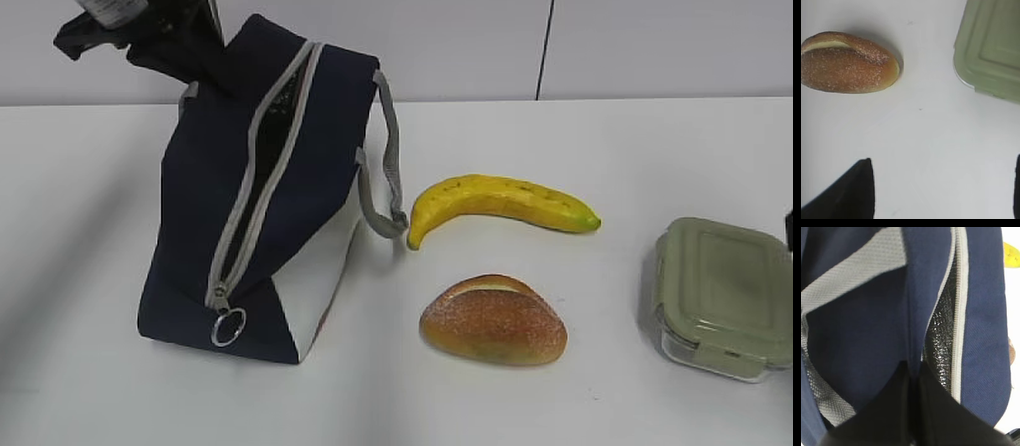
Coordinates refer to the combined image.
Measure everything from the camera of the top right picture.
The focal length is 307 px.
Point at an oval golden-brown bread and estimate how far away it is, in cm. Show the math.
Pixel: (848, 62)
Opposite edges: (844, 93), (850, 34)
Size in the image = √((850 − 844)² + (93 − 34)²) = 59 px
True size ≈ 5.9 cm
Distance = focal length × true size ÷ size in the image = 307 × 5.9 ÷ 59 = 30.7 cm
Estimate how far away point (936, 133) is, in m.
0.339
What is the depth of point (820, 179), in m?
0.374
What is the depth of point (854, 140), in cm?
36.4
